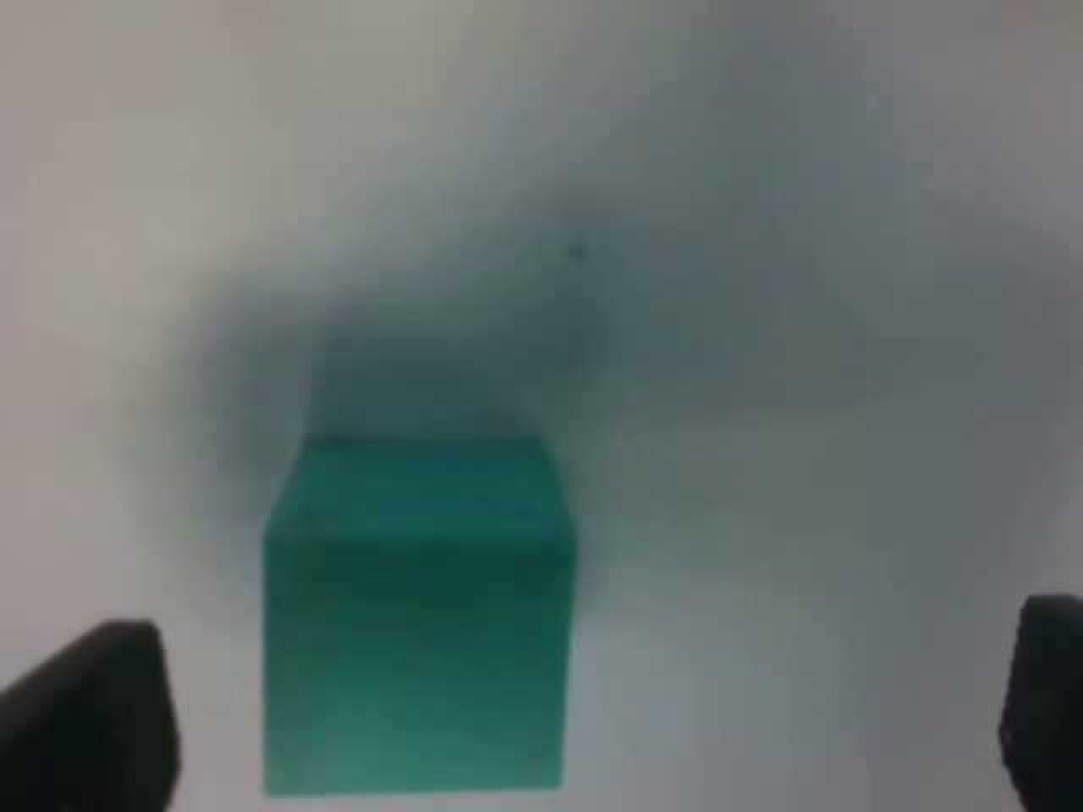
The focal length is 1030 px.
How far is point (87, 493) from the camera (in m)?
0.168
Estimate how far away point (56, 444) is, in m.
0.166
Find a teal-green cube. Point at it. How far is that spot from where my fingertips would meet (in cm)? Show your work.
Where the fingertips would meet: pixel (566, 664), depth ≈ 12.0 cm
Teal-green cube: pixel (418, 554), depth ≈ 13.5 cm
Forward = object depth - fingertip depth = 13.5 - 12.0 = 1.5 cm
Right of the fingertips ≈ -1.9 cm
Down from the fingertips ≈ -1.1 cm
Distance = √(forward² + right² + down²) = √(1.5² + (-1.9)² + (-1.1)²) = 2.7 cm
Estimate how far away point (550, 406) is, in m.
0.175
